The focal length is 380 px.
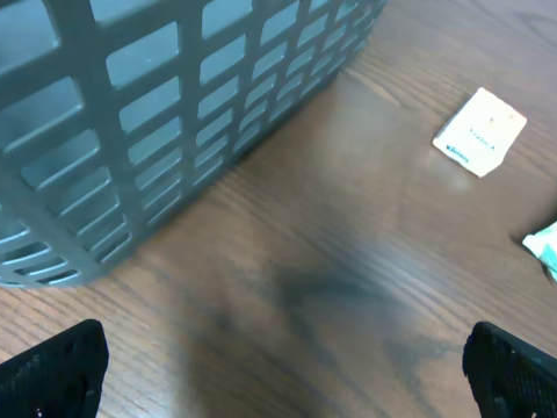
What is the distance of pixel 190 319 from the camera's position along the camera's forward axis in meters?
0.240

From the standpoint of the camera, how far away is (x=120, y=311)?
23.5cm

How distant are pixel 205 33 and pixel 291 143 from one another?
18.4 cm

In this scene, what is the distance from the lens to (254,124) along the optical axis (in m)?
0.244

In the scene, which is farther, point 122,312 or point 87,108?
point 122,312

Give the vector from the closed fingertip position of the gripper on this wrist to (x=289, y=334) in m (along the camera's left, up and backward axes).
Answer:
(-0.007, -0.048, -0.150)

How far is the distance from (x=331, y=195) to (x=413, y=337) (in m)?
0.119

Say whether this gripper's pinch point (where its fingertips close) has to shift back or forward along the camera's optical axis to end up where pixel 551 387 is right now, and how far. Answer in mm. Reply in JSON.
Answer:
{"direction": "back", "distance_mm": 30}

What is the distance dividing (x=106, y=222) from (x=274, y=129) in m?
0.175

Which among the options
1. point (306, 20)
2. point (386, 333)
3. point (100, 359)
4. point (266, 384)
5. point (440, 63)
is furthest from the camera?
point (440, 63)

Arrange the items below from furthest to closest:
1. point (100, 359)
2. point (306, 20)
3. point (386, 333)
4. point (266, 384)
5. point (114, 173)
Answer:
point (386, 333)
point (266, 384)
point (306, 20)
point (114, 173)
point (100, 359)

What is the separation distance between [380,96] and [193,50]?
10.31 inches

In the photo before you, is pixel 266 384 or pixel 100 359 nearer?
pixel 100 359

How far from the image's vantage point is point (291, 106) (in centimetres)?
28.4

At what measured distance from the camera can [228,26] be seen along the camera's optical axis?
0.140 metres

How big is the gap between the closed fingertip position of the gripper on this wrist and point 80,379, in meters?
0.048

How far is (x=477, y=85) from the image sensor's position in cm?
39.0

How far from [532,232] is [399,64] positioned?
204 millimetres

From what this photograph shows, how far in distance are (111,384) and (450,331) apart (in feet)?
0.731

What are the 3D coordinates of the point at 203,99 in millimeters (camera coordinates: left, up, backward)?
(33, 49, -167)

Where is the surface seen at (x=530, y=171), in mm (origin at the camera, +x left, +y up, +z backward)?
(-236, 35, -346)

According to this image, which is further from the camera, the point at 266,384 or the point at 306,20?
the point at 266,384

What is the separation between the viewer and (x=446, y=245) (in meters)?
0.294

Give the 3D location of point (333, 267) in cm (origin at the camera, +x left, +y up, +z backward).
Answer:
(-4.0, -4.2, -27.1)

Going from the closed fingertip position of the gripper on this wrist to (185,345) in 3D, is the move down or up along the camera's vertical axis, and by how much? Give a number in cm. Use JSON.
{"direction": "down", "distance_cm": 5.0}

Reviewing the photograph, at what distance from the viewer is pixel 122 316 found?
23.4 centimetres

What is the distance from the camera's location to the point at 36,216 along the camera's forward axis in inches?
5.33
